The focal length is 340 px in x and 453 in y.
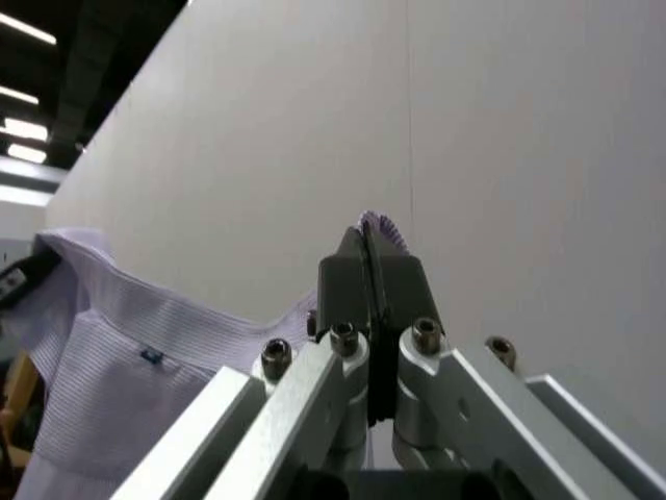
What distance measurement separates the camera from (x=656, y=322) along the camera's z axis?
15.87 inches

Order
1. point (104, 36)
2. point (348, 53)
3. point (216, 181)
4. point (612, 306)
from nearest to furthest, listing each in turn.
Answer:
point (612, 306) < point (348, 53) < point (216, 181) < point (104, 36)

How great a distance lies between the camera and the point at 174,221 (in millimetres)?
1491

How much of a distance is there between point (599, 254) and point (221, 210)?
1074 mm

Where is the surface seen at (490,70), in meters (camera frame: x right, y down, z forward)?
(0.279, -0.235, 0.580)

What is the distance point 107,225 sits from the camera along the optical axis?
221.3cm

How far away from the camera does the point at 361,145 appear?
78.2 centimetres

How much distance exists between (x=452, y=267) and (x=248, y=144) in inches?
30.23

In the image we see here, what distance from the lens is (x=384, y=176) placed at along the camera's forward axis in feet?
2.402

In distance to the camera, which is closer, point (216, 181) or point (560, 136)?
point (560, 136)

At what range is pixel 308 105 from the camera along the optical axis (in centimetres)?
91.8

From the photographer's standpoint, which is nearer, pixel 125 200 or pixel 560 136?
pixel 560 136

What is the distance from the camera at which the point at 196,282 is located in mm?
1311

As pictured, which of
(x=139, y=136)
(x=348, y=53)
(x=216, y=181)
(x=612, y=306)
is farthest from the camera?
(x=139, y=136)

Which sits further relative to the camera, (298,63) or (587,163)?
(298,63)

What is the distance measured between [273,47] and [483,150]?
0.727 m

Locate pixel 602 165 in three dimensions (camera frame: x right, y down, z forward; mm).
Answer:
(369, -88, 452)

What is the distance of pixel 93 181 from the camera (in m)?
2.618

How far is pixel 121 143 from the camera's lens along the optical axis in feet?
7.099

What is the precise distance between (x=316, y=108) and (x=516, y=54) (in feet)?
1.598

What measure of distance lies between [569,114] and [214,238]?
107.1 centimetres

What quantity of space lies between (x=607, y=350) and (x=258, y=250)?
0.838 m

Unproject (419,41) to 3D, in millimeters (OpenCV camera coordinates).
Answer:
(185, -322, 686)
